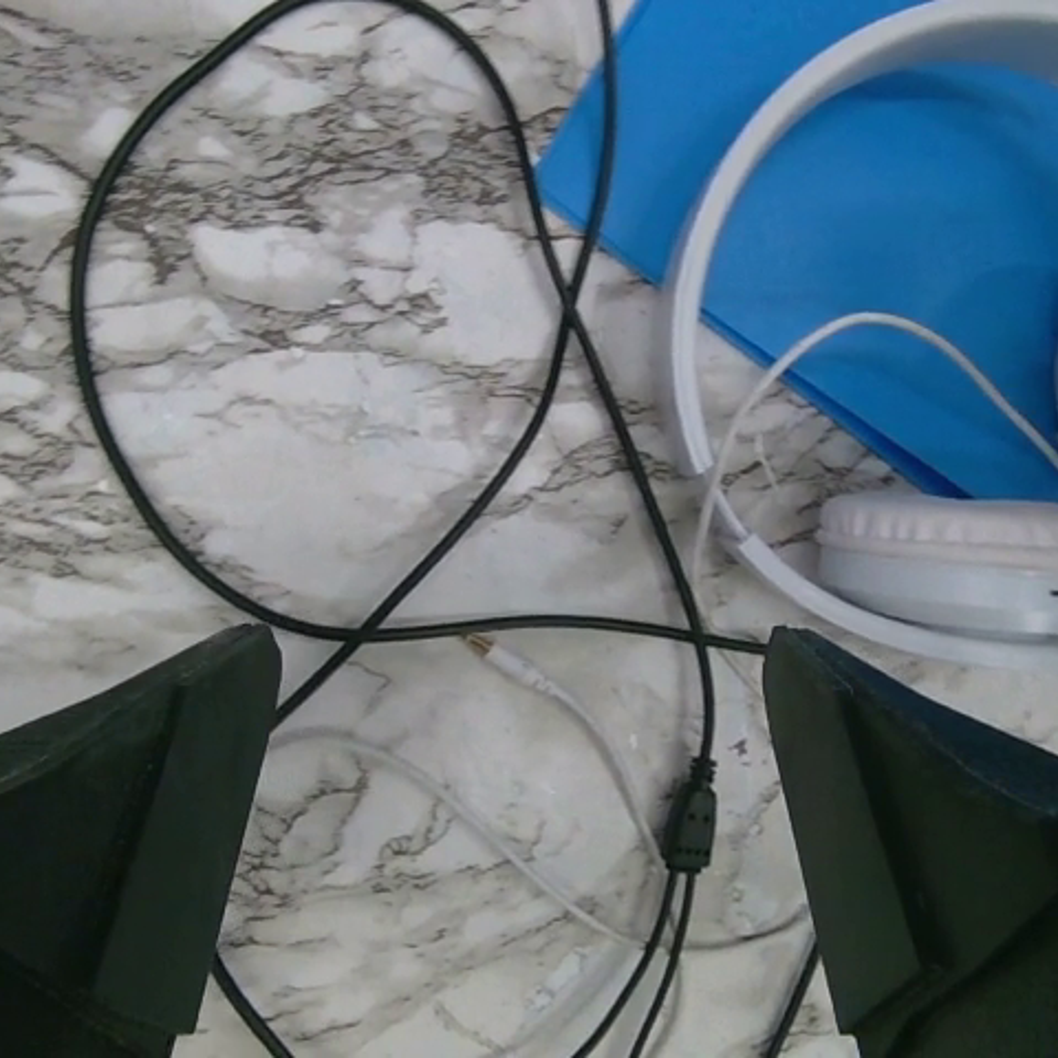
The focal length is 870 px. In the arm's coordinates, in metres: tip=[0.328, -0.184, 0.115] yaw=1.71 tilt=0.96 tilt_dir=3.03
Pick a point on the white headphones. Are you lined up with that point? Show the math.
White headphones: pixel (970, 583)
Going straight down, the gripper lands at: (410, 619)
Gap right in the image ≈ 0.136 m
Gap up in the image ≈ 0.011 m
Image right, in the arm's axes = (cos(yaw), sin(yaw)) = (cos(1.71), sin(1.71)) = (-0.139, 0.990)
Image up, in the arm's axes = (-sin(yaw), cos(yaw)) = (-0.990, -0.139)
Move = gap right × image right + gap up × image up = 0.136 × (-0.139, 0.990) + 0.011 × (-0.990, -0.139) = (-0.030, 0.133) m
Goal = tip + move = (0.328, -0.184) + (-0.030, 0.133) = (0.298, -0.051) m
Distance to move = √((-0.030)² + 0.133²) = 0.136 m
Lined up (within 0.02 m)? 0.136 ≥ 0.02, so no
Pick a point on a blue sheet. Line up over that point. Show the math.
Blue sheet: pixel (951, 197)
Going straight down, the gripper lands at: (410, 619)
Gap right in the image ≈ 0.183 m
Gap up in the image ≈ 0.143 m
Image right, in the arm's axes = (cos(yaw), sin(yaw)) = (cos(1.71), sin(1.71)) = (-0.139, 0.990)
Image up, in the arm's axes = (-sin(yaw), cos(yaw)) = (-0.990, -0.139)
Move = gap right × image right + gap up × image up = 0.183 × (-0.139, 0.990) + 0.143 × (-0.990, -0.139) = (-0.167, 0.161) m
Goal = tip + move = (0.328, -0.184) + (-0.167, 0.161) = (0.161, -0.023) m
Distance to move = √((-0.167)² + 0.161²) = 0.232 m
Already lined up (within 0.02 m)? 0.232 ≥ 0.02, so no
